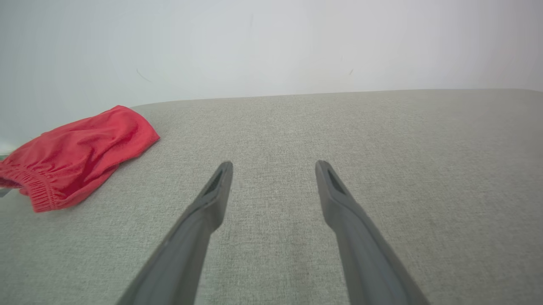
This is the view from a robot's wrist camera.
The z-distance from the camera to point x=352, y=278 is 6.4 cm.
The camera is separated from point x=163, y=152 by 26.7 cm.
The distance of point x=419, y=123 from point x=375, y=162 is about 12.6 cm.
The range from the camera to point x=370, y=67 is 56.7 cm.
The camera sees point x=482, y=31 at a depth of 51.7 cm.
